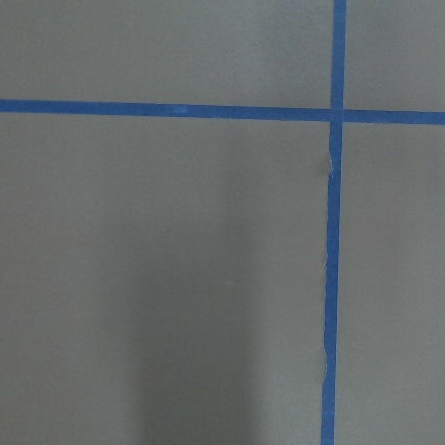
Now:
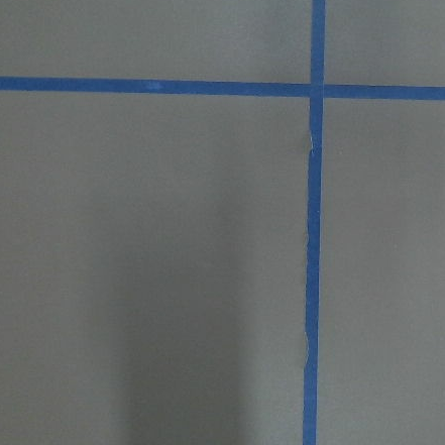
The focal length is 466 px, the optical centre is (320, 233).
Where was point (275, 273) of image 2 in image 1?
[295, 291]
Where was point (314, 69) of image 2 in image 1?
[334, 94]
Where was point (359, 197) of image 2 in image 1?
[377, 218]
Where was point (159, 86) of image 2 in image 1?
[186, 110]
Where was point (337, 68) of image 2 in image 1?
[356, 94]
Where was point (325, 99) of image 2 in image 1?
[344, 123]
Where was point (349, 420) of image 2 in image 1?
[366, 435]
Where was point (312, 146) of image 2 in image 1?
[331, 169]
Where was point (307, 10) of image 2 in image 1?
[327, 39]
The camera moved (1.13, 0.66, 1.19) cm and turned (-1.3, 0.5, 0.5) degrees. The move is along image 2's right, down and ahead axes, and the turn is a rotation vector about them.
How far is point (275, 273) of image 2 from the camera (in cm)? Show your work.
Match in image 1: (295, 291)
Lens distortion: small
Without the rotation = (295, 291) rotated by (1.3, -0.5, -0.5) degrees = (291, 281)
Shift in x = 291 - 275 = 16 px
Pixels from centre = 291 - 320 = -29 px
Depth = (focal length · move right - pixels from centre · move ahead) / shift = (466 · 1.13 - (-29) · 1.19) / 16 = (526.58 - (-34.51)) / 16 = 561.09 / 16 = 35.1 cm
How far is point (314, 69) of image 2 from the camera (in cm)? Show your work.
Match in image 1: (334, 94)
Lens distortion: small
Without the rotation = (334, 94) rotated by (1.3, -0.5, -0.5) degrees = (329, 82)
Shift in x = 329 - 314 = 15 px
Pixels from centre = 329 - 320 = 9 px
Depth = (focal length · move right - pixels from centre · move ahead) / shift = (466 · 1.13 - 9 · 1.19) / 15 = (526.58 - 10.71) / 15 = 515.87 / 15 = 34.4 cm
